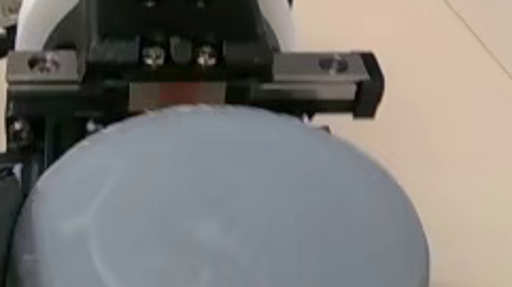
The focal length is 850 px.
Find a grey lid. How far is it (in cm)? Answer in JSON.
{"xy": [192, 213], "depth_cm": 9.8}
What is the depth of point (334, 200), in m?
0.100
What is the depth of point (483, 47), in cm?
56.2
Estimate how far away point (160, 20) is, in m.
0.163
